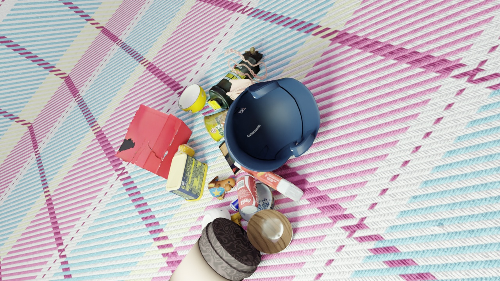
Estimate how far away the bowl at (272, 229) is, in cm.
93.5
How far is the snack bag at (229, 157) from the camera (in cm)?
118.1
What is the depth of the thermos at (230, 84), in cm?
126.4
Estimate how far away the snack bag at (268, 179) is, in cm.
101.5
